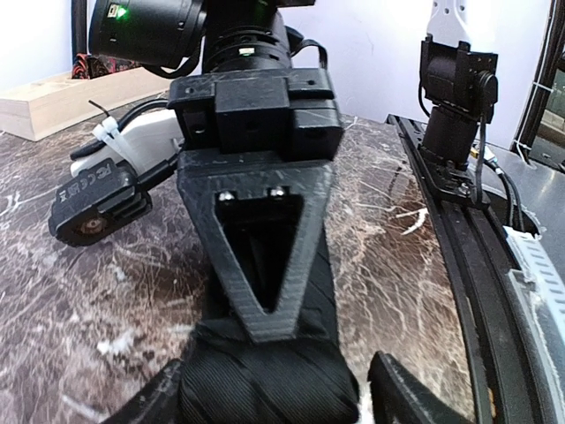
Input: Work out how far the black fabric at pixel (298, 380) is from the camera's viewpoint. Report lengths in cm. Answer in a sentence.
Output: From the lens, the black fabric at pixel (298, 380) is about 8.3 cm away.
